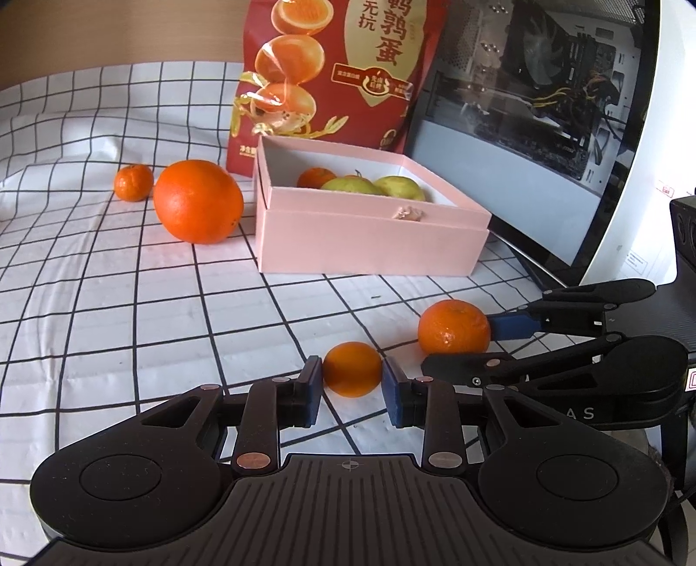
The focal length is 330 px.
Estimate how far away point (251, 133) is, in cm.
38.6
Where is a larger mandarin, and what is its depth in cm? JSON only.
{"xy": [454, 327], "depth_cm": 18.3}
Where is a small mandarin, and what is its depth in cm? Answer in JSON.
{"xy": [351, 367], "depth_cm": 14.5}
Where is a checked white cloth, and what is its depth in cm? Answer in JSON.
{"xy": [130, 304], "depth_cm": 18.0}
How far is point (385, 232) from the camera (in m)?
0.25
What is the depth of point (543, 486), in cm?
4.6
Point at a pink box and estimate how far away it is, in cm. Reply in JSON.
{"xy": [366, 244], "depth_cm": 25.0}
